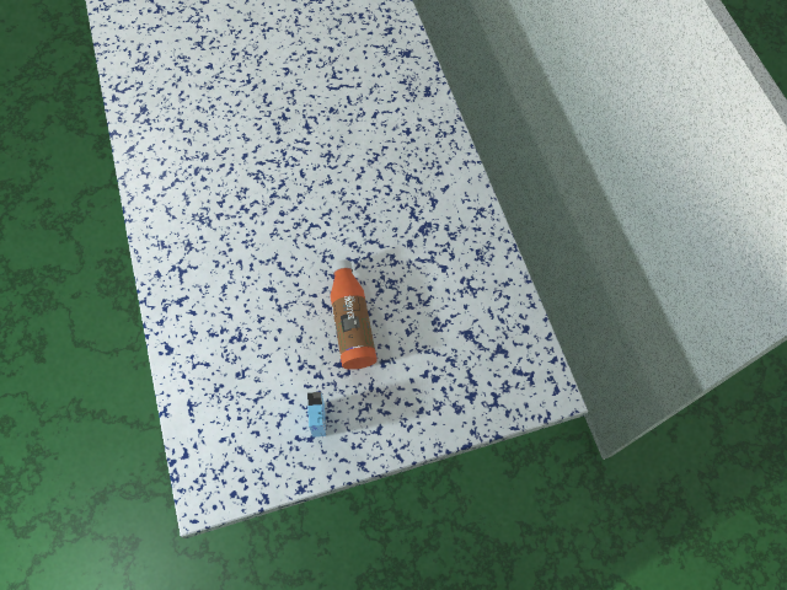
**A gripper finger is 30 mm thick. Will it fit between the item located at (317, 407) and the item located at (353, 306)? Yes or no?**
Yes

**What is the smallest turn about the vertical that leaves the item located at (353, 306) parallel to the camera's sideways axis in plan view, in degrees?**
79

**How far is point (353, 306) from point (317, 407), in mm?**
161

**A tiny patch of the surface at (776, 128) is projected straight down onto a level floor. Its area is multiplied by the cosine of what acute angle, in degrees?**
90

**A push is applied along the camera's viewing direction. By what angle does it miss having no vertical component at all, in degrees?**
66

